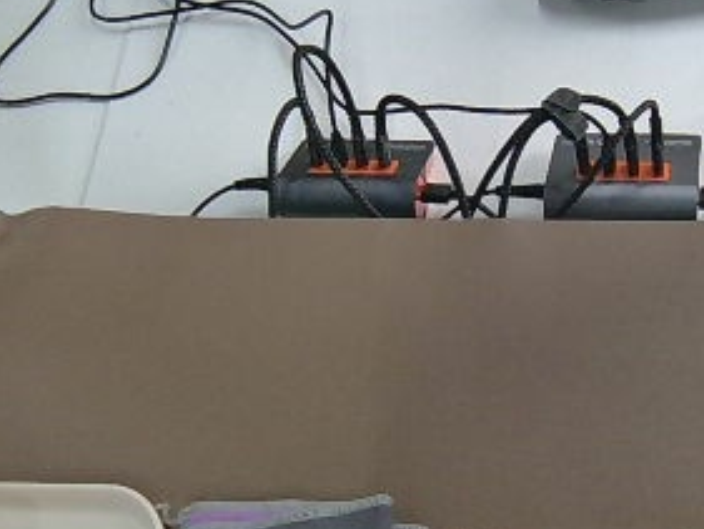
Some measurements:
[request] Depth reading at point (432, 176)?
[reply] Roughly 74.8 centimetres
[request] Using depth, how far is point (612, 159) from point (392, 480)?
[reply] Roughly 25.6 centimetres
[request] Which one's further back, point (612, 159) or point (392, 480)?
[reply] Point (612, 159)
